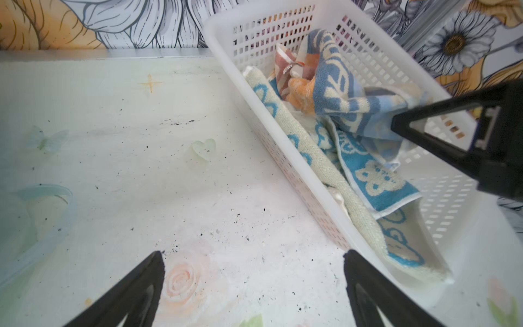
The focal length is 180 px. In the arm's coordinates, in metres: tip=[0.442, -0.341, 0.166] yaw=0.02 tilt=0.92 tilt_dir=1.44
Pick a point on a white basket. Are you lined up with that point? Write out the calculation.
White basket: pixel (244, 34)
Going straight down, the gripper lands at: (229, 256)
Gap right in the picture ≈ -0.001 m
Gap up in the picture ≈ 0.259 m
Picture right, in the arm's axes = (cos(yaw), sin(yaw)) = (cos(0.02), sin(0.02)) = (1.000, 0.020)
Picture up, in the arm's axes = (-sin(yaw), cos(yaw)) = (-0.020, 1.000)
Move = gap right × picture right + gap up × picture up = -0.001 × (1.000, 0.020) + 0.259 × (-0.020, 1.000) = (-0.006, 0.259) m
New position = tip + move = (0.442, -0.341) + (-0.006, 0.259) = (0.436, -0.082) m
Distance to move = √((-0.006)² + 0.259²) = 0.259 m
Lined up (within 0.02 m)? 0.259 ≥ 0.02, so no
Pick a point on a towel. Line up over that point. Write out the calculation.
Towel: pixel (396, 237)
Going straight down, the gripper lands at: (229, 256)
Gap right in the picture ≈ 0.171 m
Gap up in the picture ≈ 0.017 m
Picture right, in the arm's axes = (cos(yaw), sin(yaw)) = (cos(0.02), sin(0.02)) = (1.000, 0.020)
Picture up, in the arm's axes = (-sin(yaw), cos(yaw)) = (-0.020, 1.000)
Move = gap right × picture right + gap up × picture up = 0.171 × (1.000, 0.020) + 0.017 × (-0.020, 1.000) = (0.171, 0.020) m
New position = tip + move = (0.442, -0.341) + (0.171, 0.020) = (0.613, -0.321) m
Distance to move = √(0.171² + 0.020²) = 0.172 m
Already lined up (within 0.02 m)? 0.172 ≥ 0.02, so no
